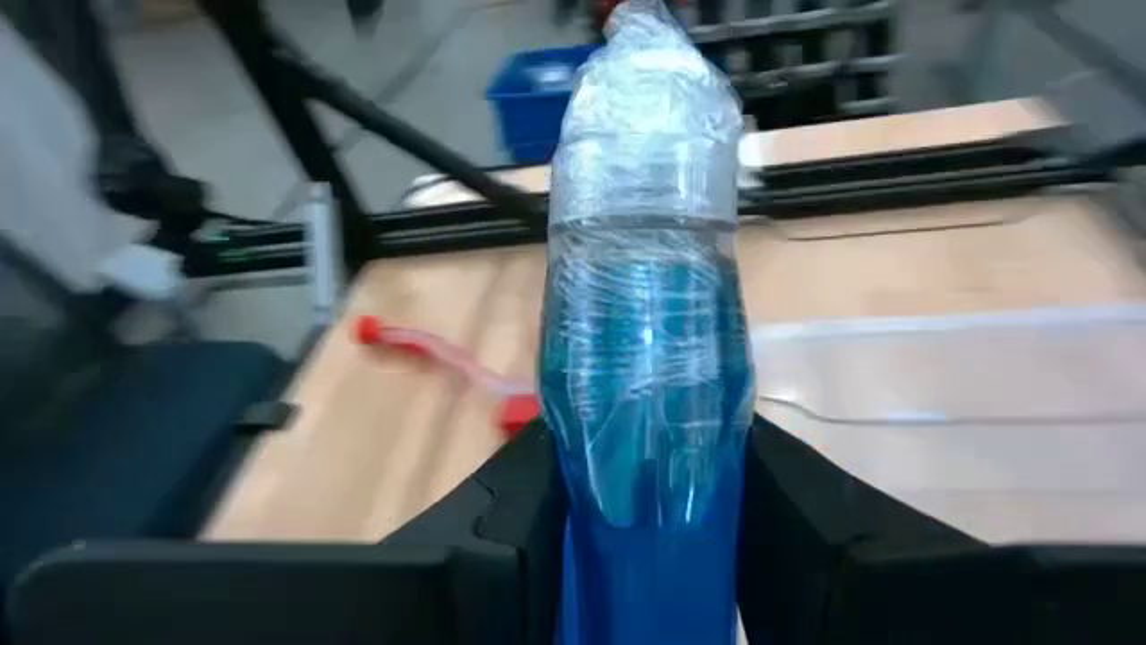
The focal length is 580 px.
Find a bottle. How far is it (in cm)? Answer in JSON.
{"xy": [647, 384], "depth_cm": 7.6}
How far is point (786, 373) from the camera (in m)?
0.444
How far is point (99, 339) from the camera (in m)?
1.147
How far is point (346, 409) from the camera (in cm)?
51.6
